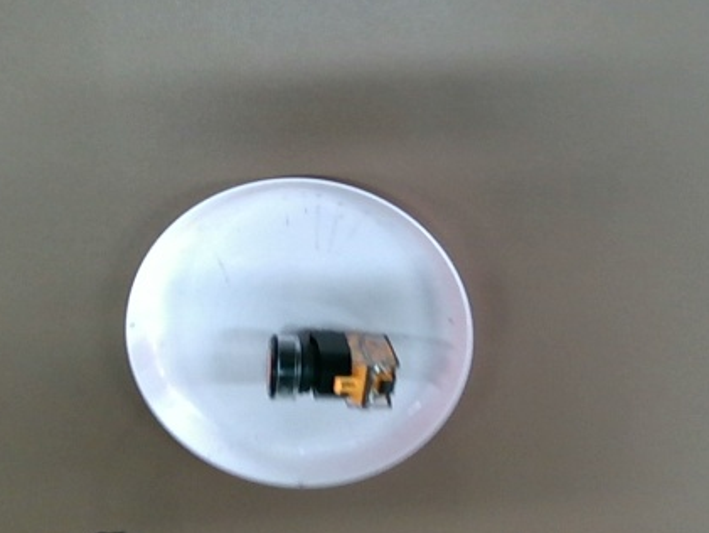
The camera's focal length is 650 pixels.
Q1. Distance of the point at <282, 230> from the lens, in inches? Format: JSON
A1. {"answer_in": 13.4}

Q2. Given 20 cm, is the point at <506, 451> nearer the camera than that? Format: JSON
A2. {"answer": false}

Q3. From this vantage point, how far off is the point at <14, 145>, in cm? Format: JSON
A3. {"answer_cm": 33.0}

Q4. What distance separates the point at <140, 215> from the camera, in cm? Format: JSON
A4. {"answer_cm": 34.2}

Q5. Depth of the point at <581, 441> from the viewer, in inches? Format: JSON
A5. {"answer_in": 15.5}

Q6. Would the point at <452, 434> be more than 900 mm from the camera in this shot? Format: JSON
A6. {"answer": false}

